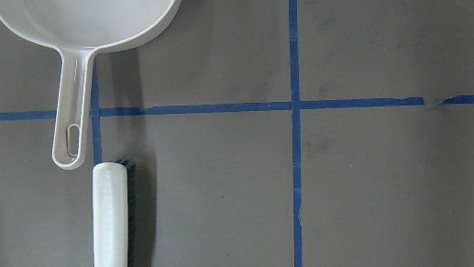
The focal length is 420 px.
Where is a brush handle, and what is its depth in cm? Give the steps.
Location: (110, 176)
Edge pixels: (94, 265), (125, 265)
Apparent span = 125 - 94 = 31 px
Physical span ~ 3.4 cm
Depth = focal length * physical span / apparent span = 420 * 3.4 / 31 = 46.1 cm
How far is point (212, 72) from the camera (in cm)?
50.9
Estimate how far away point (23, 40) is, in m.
0.509
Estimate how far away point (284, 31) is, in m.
0.503
